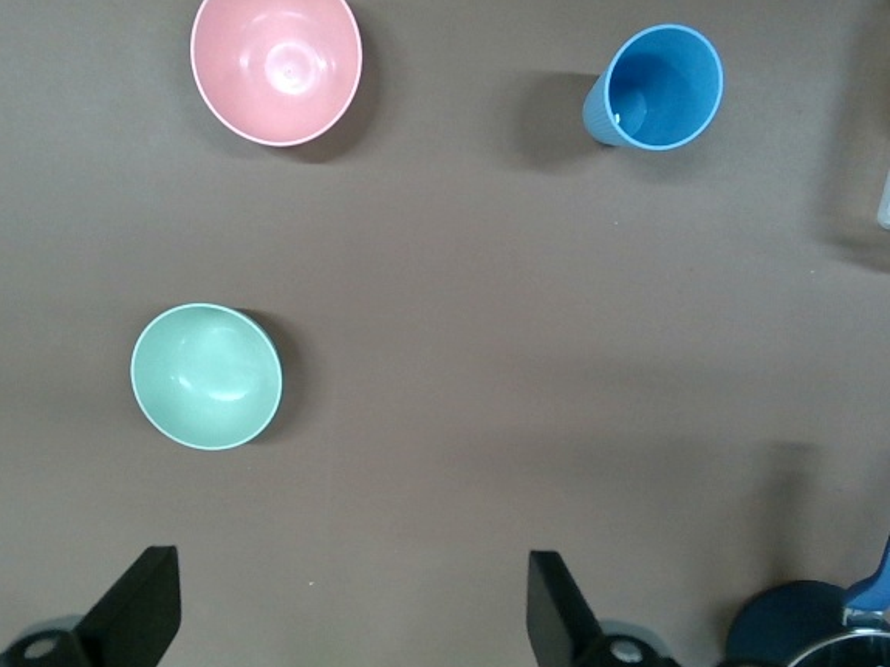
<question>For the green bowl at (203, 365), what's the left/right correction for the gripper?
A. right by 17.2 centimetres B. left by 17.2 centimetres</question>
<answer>B</answer>
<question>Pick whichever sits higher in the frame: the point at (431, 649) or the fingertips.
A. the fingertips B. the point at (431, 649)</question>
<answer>A</answer>
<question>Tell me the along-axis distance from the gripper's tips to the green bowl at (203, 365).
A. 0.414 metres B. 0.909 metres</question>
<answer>A</answer>
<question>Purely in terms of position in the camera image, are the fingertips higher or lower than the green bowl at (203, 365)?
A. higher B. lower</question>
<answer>B</answer>
